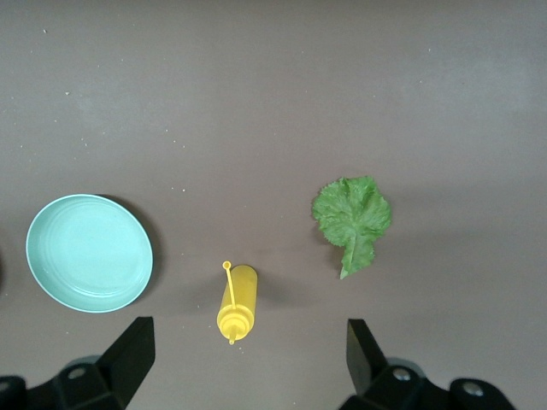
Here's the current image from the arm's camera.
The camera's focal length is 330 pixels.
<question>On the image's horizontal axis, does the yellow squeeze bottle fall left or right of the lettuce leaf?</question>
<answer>left</answer>
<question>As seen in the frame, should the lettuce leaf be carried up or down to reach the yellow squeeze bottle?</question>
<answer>down</answer>
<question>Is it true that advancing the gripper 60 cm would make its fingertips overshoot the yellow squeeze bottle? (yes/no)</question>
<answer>yes</answer>
